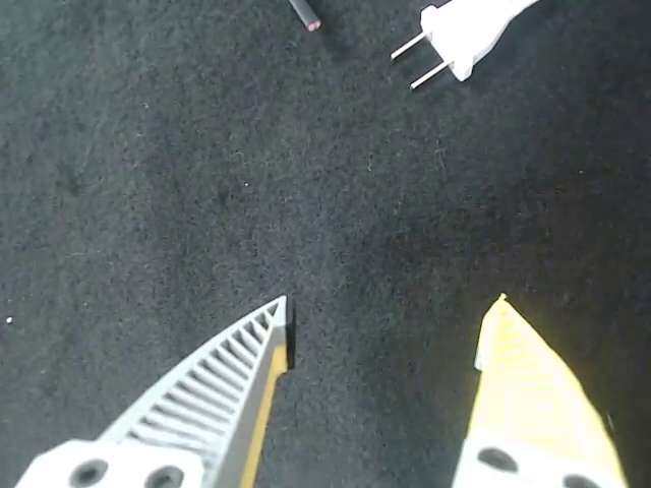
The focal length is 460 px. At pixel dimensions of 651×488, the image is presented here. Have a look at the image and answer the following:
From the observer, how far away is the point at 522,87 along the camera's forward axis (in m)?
0.145

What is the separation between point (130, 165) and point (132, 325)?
59 mm

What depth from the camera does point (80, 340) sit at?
171mm

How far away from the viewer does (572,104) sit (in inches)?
5.58

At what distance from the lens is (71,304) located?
0.173m

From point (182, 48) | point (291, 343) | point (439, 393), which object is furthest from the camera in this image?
point (182, 48)

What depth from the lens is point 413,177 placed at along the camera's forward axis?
0.490ft

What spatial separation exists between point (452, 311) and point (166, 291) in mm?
99

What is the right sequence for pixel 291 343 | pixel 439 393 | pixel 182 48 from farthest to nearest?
1. pixel 182 48
2. pixel 439 393
3. pixel 291 343

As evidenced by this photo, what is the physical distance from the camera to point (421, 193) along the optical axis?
0.148 metres

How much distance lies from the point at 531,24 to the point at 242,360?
13.4cm

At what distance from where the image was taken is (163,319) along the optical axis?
164 mm

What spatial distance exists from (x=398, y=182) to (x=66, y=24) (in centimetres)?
14.6

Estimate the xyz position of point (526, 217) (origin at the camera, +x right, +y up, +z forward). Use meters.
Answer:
(0.062, 0.008, 0.141)

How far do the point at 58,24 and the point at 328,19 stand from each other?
11.0 cm

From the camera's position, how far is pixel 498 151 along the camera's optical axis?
0.475ft

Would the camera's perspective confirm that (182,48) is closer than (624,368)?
No

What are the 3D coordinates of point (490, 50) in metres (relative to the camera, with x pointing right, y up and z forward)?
(0.053, 0.062, 0.147)

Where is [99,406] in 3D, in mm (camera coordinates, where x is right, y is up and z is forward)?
(-81, -59, 167)

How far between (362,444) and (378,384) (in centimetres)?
1.9

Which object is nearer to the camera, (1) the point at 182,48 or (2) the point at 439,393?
(2) the point at 439,393

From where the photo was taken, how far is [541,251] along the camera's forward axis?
0.139 metres
